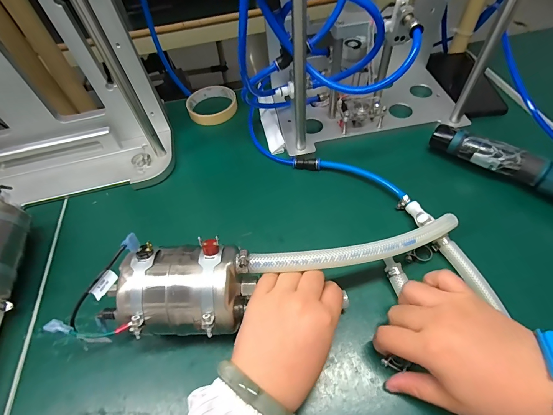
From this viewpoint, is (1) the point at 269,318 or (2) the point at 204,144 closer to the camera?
(1) the point at 269,318

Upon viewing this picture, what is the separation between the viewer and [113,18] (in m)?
0.352

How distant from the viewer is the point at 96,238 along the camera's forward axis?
0.408 meters

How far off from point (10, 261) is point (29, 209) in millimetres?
113

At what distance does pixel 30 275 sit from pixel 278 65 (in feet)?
1.241

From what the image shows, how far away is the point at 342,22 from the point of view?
1.212 ft

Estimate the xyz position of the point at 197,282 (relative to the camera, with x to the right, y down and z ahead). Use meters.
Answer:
(-0.067, 0.063, 0.260)

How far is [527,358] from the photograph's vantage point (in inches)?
8.26

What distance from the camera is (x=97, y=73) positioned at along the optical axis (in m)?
0.392

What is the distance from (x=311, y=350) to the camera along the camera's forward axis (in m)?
0.231

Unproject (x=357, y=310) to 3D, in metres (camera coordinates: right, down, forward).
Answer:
(0.084, 0.106, 0.315)

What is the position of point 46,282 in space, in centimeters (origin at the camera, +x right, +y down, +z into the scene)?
(-27.0, 8.8, 35.9)

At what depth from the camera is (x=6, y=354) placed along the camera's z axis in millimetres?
305

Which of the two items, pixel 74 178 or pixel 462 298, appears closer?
pixel 462 298

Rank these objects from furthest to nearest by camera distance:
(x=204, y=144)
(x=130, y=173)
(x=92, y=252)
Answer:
(x=204, y=144) → (x=130, y=173) → (x=92, y=252)

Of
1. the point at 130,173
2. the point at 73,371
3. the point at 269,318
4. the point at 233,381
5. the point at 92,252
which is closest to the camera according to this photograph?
the point at 233,381

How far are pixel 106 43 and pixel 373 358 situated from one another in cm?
41.6

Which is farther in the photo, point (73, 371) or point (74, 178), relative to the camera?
point (74, 178)

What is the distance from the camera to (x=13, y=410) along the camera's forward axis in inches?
11.17

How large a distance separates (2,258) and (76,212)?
103mm

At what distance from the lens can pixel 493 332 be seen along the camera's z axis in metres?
0.220

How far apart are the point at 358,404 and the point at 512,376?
0.122 m

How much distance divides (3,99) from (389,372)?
1.791 ft
